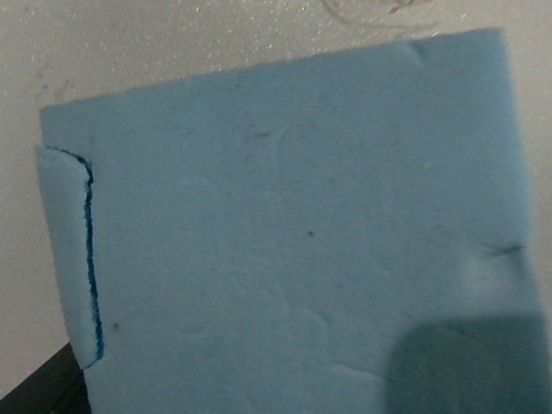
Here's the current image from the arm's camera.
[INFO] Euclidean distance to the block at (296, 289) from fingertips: 4 cm
